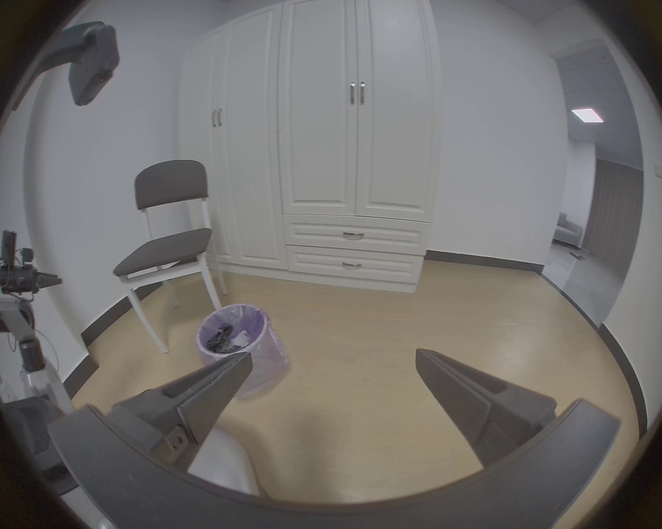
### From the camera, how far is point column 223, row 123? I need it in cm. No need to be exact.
~76 cm

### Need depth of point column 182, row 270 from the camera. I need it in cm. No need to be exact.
~54 cm

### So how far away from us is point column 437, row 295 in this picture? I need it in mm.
~1020 mm

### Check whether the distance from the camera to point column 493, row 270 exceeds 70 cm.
Yes

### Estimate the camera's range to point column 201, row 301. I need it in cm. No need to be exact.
~94 cm

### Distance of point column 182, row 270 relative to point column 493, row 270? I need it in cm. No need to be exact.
~218 cm

